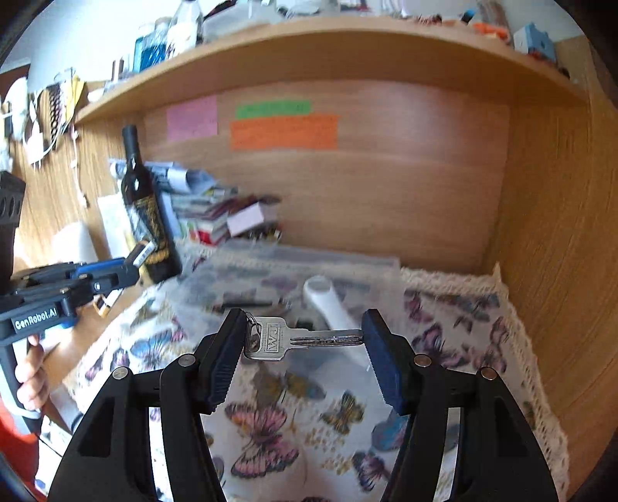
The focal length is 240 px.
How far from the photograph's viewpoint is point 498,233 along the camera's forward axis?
32.1 cm

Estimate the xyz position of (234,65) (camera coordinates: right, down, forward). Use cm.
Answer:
(-8.2, -22.7, 20.8)

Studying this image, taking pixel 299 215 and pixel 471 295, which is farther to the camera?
pixel 299 215

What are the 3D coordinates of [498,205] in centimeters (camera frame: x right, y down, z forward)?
(35.7, -9.3, 31.9)

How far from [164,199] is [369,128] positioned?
364 millimetres

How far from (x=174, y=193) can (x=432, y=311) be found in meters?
0.473

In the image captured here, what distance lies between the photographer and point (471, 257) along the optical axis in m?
0.388

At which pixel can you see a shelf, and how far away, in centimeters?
(309, 50), 17.8 centimeters

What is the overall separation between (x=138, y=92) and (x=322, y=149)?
1.040 feet

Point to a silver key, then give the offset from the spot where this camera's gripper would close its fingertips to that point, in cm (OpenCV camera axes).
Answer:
(297, 341), offset (-0.4, 0.6, -1.6)

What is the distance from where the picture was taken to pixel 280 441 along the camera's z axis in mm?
169

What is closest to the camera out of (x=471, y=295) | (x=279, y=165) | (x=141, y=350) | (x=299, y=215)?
(x=141, y=350)

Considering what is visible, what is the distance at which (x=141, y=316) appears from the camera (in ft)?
0.987

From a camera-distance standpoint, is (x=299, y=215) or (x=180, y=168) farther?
(x=299, y=215)

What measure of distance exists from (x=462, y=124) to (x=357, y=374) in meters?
0.404

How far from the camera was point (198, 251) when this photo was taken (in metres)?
0.410

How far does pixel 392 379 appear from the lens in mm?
68

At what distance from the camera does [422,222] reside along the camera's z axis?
15.44 inches

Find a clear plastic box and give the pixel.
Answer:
[294, 267]

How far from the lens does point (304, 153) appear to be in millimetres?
392
